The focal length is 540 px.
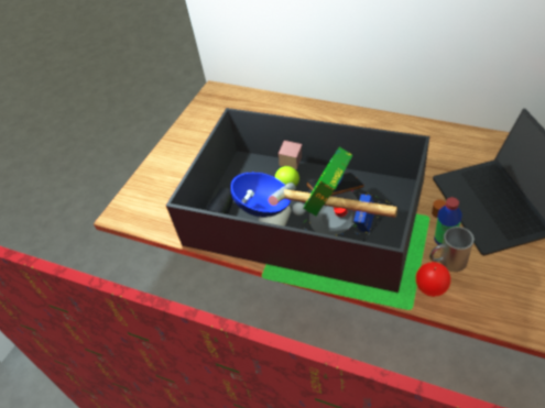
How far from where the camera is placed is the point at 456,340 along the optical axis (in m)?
2.162

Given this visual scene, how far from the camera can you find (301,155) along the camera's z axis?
1.582 metres

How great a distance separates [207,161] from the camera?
153.2 cm

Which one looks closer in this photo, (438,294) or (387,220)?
(438,294)

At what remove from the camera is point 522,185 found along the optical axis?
1.451m

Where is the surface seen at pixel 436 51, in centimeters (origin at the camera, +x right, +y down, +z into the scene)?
(47.9, -44.7, 154.5)

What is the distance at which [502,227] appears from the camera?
4.560 ft

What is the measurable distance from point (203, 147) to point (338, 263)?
1.652 ft

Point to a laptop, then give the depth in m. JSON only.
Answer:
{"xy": [516, 189], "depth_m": 1.470}

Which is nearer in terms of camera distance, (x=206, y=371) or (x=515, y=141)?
(x=206, y=371)

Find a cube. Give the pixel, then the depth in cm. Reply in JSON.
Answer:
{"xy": [290, 154], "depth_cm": 153.2}

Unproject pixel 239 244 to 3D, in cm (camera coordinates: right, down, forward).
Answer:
(-8.5, 10.5, 138.7)

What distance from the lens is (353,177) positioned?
4.880 feet

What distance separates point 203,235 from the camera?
1415 millimetres

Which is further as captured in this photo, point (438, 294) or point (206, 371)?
point (438, 294)

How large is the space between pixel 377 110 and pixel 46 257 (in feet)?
6.031

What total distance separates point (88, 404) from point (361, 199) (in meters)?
1.025

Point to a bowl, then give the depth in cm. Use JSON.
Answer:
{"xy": [260, 196], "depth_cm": 146.4}

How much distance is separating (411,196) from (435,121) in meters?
0.347

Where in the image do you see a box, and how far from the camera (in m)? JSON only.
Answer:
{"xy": [327, 182], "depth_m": 1.237}

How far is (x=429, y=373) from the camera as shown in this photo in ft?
6.842
